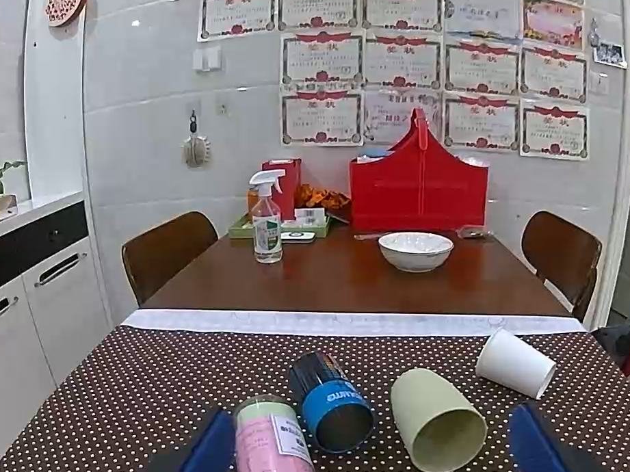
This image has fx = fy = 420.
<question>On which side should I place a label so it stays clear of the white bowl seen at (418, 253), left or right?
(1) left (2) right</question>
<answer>(1)</answer>
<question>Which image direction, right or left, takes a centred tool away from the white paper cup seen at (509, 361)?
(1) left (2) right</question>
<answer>(1)</answer>
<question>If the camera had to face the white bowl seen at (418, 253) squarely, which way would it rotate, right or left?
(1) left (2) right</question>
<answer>(2)</answer>
